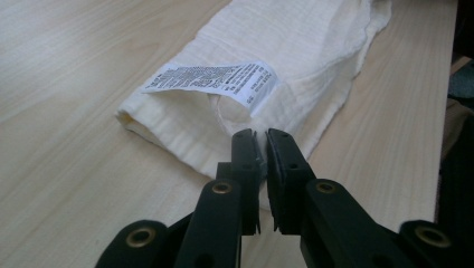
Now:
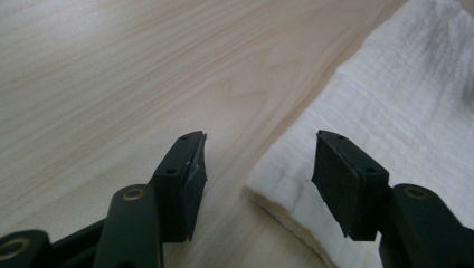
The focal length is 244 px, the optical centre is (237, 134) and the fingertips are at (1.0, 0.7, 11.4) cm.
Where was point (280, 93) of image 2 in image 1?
[169, 42]
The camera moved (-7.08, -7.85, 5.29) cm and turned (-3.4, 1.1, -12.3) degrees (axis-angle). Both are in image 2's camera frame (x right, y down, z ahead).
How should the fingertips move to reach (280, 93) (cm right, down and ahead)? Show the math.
In image 1: (169, 42)
Lens distortion: small
With the camera's turn undone = (169, 42) rotated by (3.4, -1.1, 12.3) degrees = (186, 11)
Parallax in x = 186 - 280 = -94 px
Pixels from centre = 186 - 237 = -51 px
Depth = (focal length × move right - pixels from centre × move ahead) / parallax = (244 × (-7.08) - (-51) × 5.29) / (-94) = (-1727.52 - (-269.79)) / (-94) = -1457.73 / (-94) = 15.5 cm
Right of the camera = (x - centre x) × depth / focal length = (280 - 237) × 15.5 / 244 = 2.7 cm
Down from the camera = (y - centre y) × depth / focal length = (93 - 134) × 15.5 / 244 = -2.6 cm
Offset = (right, down, depth) - fingertips = (2.7, -2.6, 15.5) - (1.0, 0.7, 11.4) = (1.7, -3.3, 4.1) cm
Is that point where the fingertips would close? no
